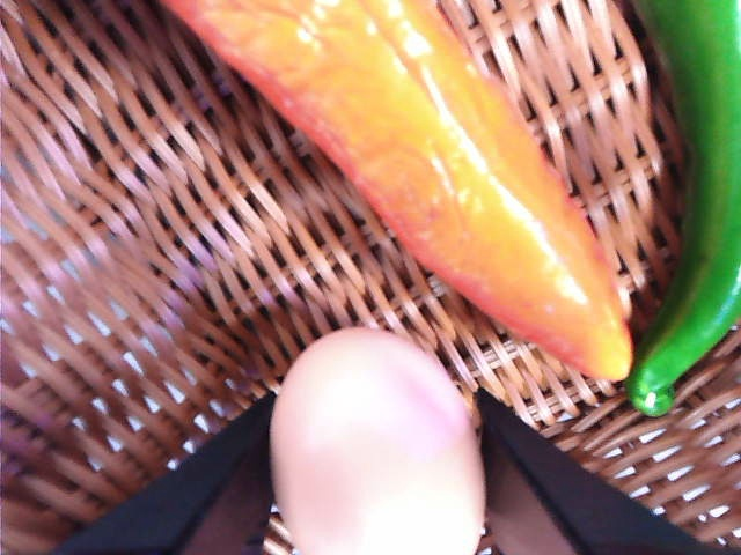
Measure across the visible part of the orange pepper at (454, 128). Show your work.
Physical size: about 3.1 cm
Endpoints: (375, 207), (498, 85)
Size in pixels = sqrt((498 - 375)^2 + (207 - 85)^2) = 173 px
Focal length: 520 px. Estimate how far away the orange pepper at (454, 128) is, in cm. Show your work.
Depth = focal length * physical size / size in pixels = 520 * 3.1 / 173 = 9.3 cm
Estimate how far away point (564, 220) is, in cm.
9.9
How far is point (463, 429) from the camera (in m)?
0.100
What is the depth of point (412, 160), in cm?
8.9
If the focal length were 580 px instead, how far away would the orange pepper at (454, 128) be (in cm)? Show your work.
Depth = focal length * physical size / size in pixels = 580 * 3.1 / 173 = 10.4 cm
